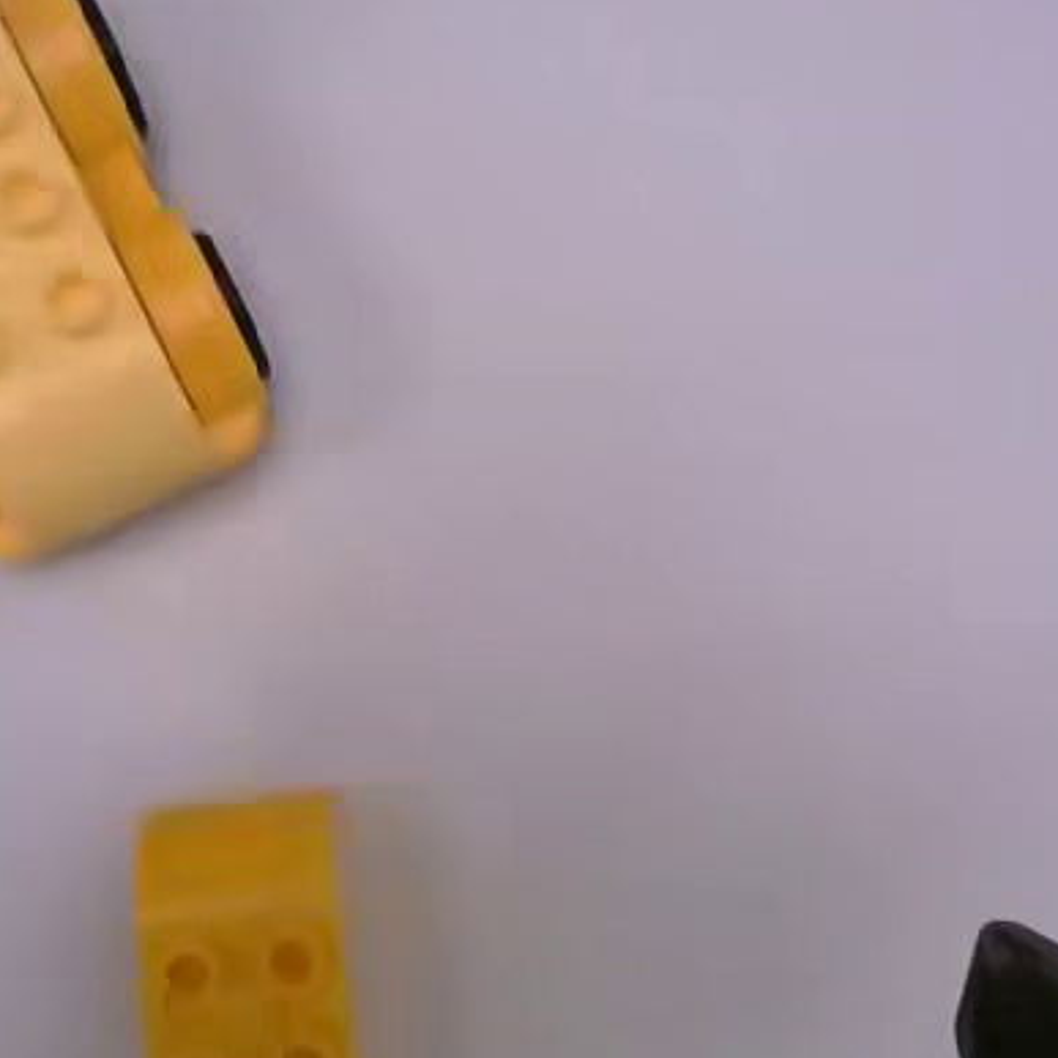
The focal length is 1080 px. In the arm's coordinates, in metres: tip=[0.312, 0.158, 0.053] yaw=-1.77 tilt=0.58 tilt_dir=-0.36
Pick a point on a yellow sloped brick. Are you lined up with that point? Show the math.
Yellow sloped brick: pixel (247, 996)
Spot straight below the gripper: (388, 863)
Error right in the picture ~ -0.022 m
Error up in the picture ~ -0.017 m
Picture right, in the arm's axes = (cos(yaw), sin(yaw)) = (cos(-1.77), sin(-1.77)) = (-0.198, -0.980)
Picture up, in the arm's axes = (-sin(yaw), cos(yaw)) = (0.980, -0.198)
Move = error right * picture right + error up * picture up = -0.022 * (-0.198, -0.980) + (-0.017) * (0.980, -0.198) = (-0.012, 0.025) m
Goal = tip + move = (0.312, 0.158) + (-0.012, 0.025) = (0.300, 0.183) m
Distance to move = sqrt((-0.012)**2 + 0.025**2) = 0.028 m
Lined up (within 0.02 m)? 0.028 >= 0.02, so no
